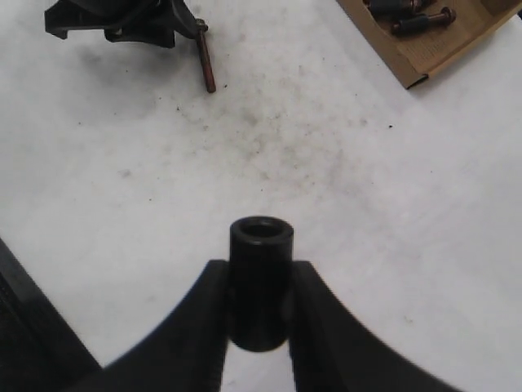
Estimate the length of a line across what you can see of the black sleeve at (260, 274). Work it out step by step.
Real size: about 3.8 cm
Endpoints: (259, 352), (261, 216)
Size in the image = sqrt((261 - 259)^2 + (352 - 216)^2) = 136 px
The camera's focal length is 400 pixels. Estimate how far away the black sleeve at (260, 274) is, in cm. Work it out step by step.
Depth = focal length * real size / size in the image = 400 * 3.8 / 136 = 11.2 cm
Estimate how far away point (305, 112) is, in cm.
42.8
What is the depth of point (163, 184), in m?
0.397
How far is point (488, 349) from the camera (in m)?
0.418
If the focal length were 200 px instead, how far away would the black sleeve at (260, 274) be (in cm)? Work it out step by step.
Depth = focal length * real size / size in the image = 200 * 3.8 / 136 = 5.6 cm
